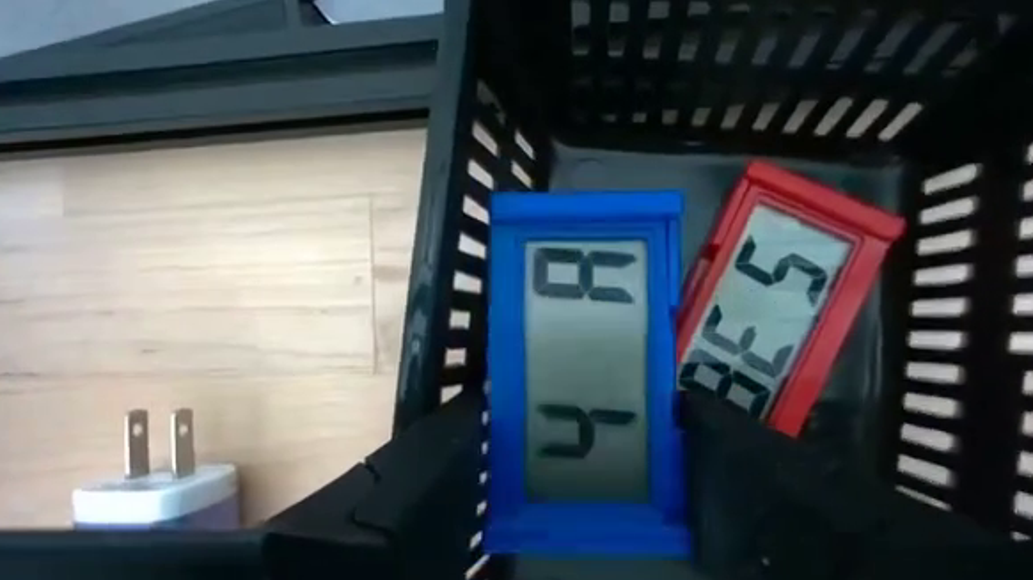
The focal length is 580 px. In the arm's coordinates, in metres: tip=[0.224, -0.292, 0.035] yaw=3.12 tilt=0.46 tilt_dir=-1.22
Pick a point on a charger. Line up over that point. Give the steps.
Charger: at (183, 497)
Spot straight below the gripper: (577, 411)
Gap right in the image ≈ -0.092 m
Gap up in the image ≈ -0.023 m
Image right, in the arm's axes = (cos(yaw), sin(yaw)) = (cos(3.12), sin(3.12)) = (-1.000, 0.022)
Image up, in the arm's axes = (-sin(yaw), cos(yaw)) = (-0.022, -1.000)
Move = gap right × image right + gap up × image up = -0.092 × (-1.000, 0.022) + (-0.023) × (-0.022, -1.000) = (0.093, 0.021) m
Target = tip + move = (0.224, -0.292) + (0.093, 0.021) = (0.317, -0.271) m
Distance to move = √(0.093² + 0.021²) = 0.095 m
Lined up to begin with (within 0.02 m)? 0.095 ≥ 0.02, so no
